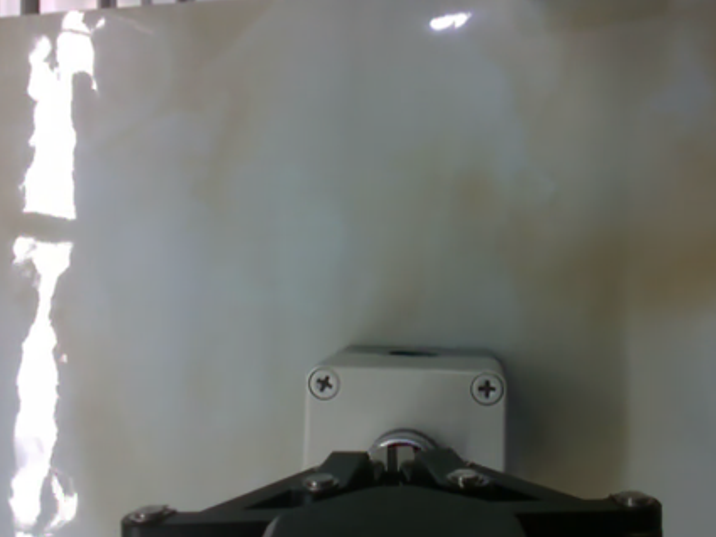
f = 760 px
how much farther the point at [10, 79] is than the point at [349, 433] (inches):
4
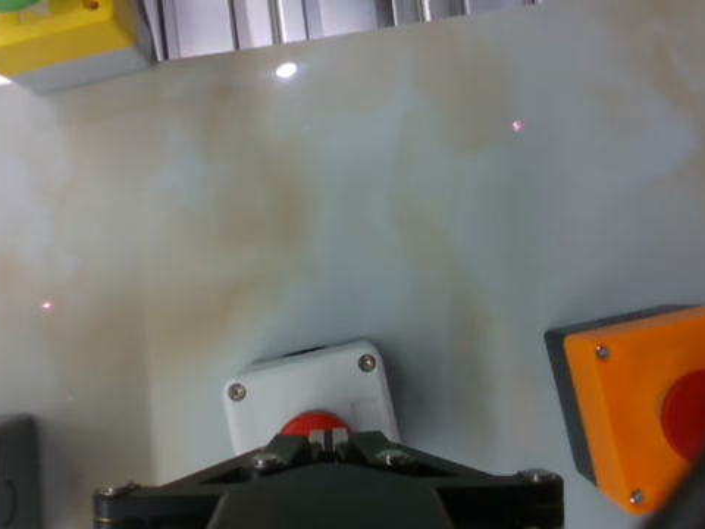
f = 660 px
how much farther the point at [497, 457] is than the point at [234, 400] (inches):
3
